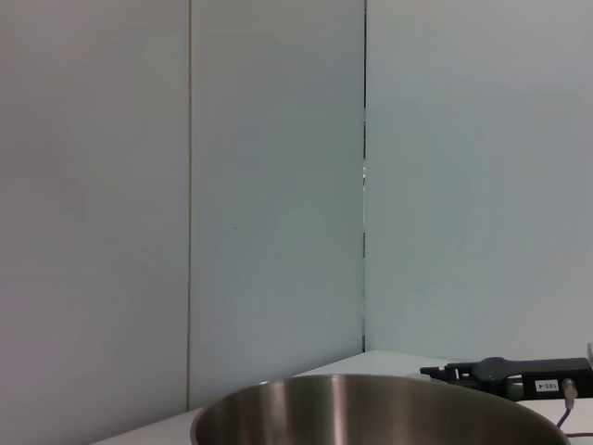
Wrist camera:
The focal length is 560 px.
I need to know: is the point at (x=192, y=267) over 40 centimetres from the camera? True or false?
true

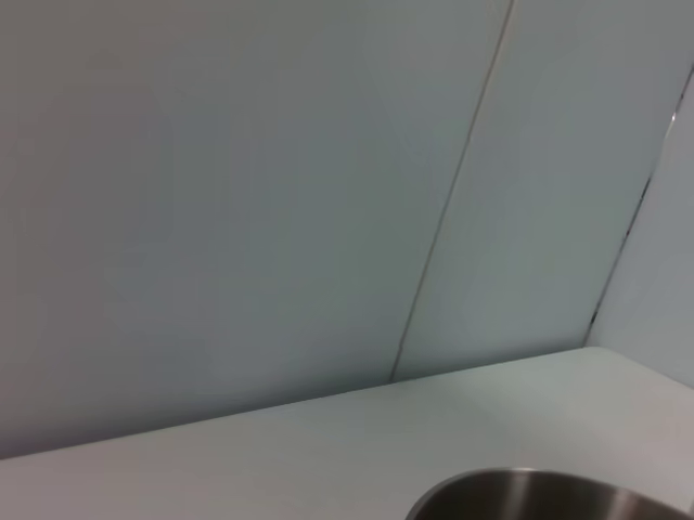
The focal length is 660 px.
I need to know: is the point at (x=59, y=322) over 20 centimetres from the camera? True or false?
true

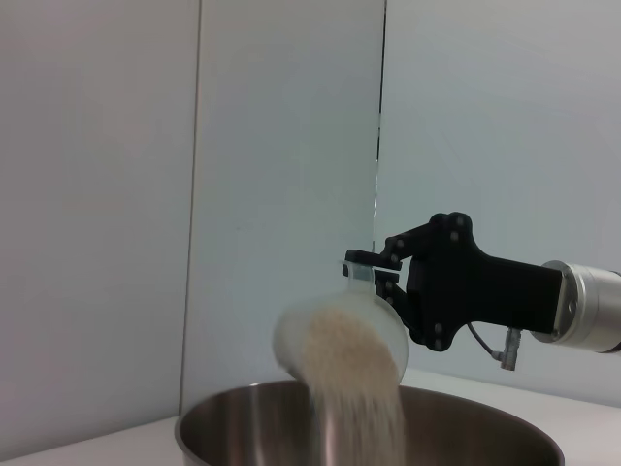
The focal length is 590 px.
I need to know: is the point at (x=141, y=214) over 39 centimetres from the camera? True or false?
true

